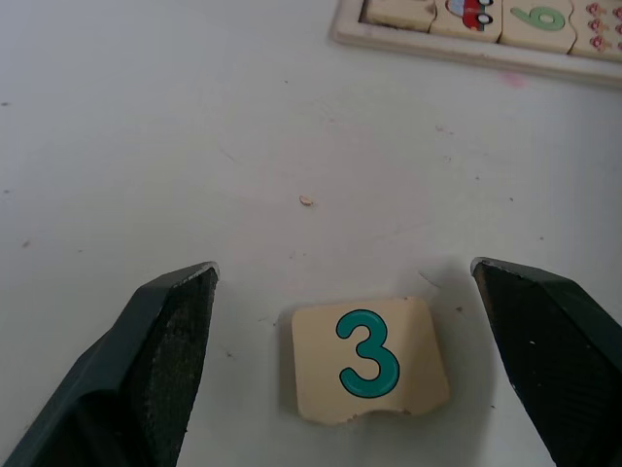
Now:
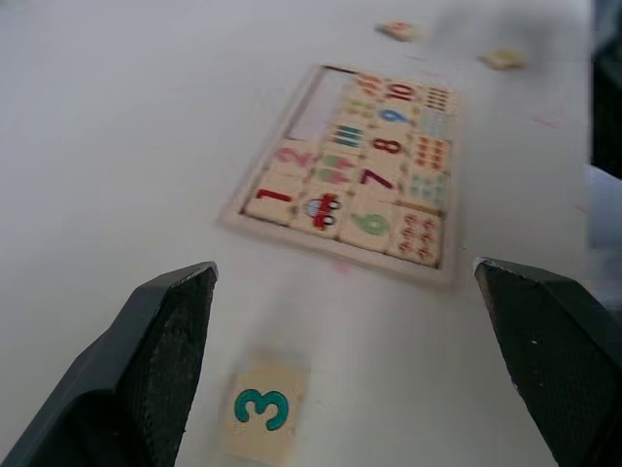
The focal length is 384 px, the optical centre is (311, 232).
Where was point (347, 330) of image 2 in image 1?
[548, 151]
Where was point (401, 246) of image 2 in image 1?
[593, 42]
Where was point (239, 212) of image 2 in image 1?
[359, 19]
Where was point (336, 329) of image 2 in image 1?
[534, 151]
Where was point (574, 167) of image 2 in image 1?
out of view
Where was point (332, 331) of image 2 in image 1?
[530, 154]
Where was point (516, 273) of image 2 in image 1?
on the gripper
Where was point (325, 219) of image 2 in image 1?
[478, 17]
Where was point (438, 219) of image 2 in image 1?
out of view
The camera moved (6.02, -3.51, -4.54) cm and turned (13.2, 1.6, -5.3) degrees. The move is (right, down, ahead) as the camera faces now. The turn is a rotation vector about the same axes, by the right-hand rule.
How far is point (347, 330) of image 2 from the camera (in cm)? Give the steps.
In image 1: (548, 151)
Lens distortion: small
Without the rotation = (548, 151) rotated by (-13.2, -1.6, 5.3) degrees = (532, 262)
Parallax in x = 532 − 347 = 185 px
Pixels from centre = 532 − 311 = 221 px
Depth = (focal length × move right − pixels from centre × move ahead) ÷ parallax = (384 × 6.02 − 221 × (-4.54)) ÷ 185 = (2311.68 − (-1003.34)) ÷ 185 = 3315.02 ÷ 185 = 17.9 cm
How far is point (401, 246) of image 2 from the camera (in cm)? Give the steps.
In image 1: (593, 42)
Lens distortion: small
Without the rotation = (593, 42) rotated by (-13.2, -1.6, 5.3) degrees = (568, 168)
Parallax in x = 568 − 401 = 167 px
Pixels from centre = 568 − 311 = 257 px
Depth = (focal length × move right − pixels from centre × move ahead) ÷ parallax = (384 × 6.02 − 257 × (-4.54)) ÷ 167 = (2311.68 − (-1166.78)) ÷ 167 = 3478.46 ÷ 167 = 20.8 cm
